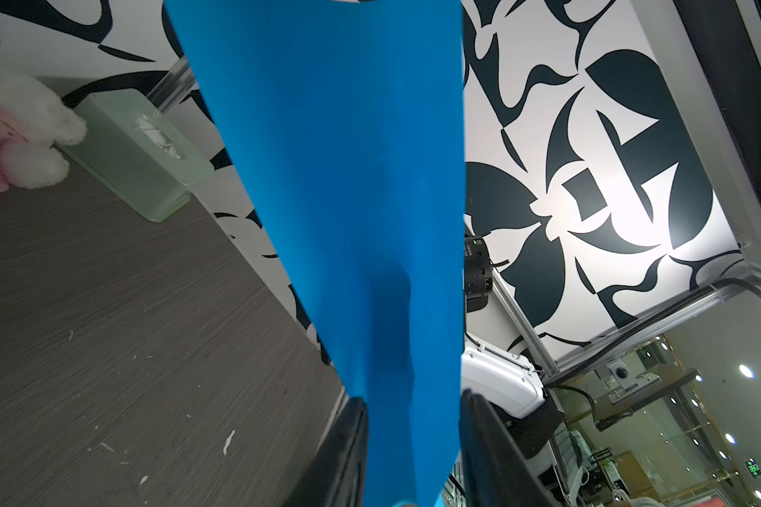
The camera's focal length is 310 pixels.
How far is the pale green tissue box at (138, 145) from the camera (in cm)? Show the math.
Physical span ≈ 15.5 cm
Endpoints: (106, 185), (163, 116)
Span in pixels = √((163 - 106)² + (185 - 116)²) = 89 px
Distance from the camera = focal length × physical span / span in pixels = 310 × 15.5 / 89 = 54.0 cm
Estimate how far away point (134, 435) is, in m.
0.391
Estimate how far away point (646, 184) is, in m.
0.660
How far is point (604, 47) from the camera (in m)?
0.607
